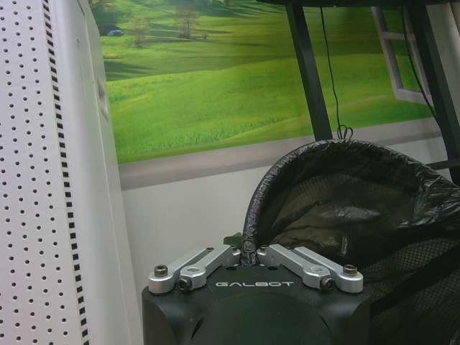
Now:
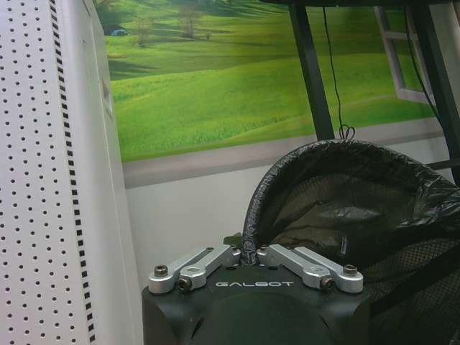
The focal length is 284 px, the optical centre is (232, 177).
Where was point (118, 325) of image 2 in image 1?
[113, 330]
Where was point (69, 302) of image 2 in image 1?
[62, 307]
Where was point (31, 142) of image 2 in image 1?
[23, 143]
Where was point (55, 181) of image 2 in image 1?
[48, 183]
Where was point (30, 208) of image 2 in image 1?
[22, 211]
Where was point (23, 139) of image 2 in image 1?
[15, 140]
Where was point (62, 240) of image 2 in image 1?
[55, 243]
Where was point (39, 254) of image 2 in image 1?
[32, 258]
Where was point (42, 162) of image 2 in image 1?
[35, 164]
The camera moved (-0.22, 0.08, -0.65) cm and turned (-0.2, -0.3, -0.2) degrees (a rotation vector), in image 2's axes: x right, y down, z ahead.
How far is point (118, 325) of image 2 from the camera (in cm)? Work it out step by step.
In image 1: (113, 330)
Lens distortion: small
With the camera's turn undone = (113, 330) rotated by (0.2, 0.3, 0.2) degrees = (114, 328)
Shift in x = 114 - 118 = -4 px, too small to triangulate
Depth by eye ~ 40.1 cm
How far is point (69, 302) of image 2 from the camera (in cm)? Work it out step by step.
In image 1: (62, 307)
Lens distortion: small
With the camera's turn undone = (62, 307) rotated by (0.2, 0.3, 0.2) degrees = (64, 305)
Shift in x = 64 - 69 = -5 px, too small to triangulate
Depth by eye ~ 36.7 cm
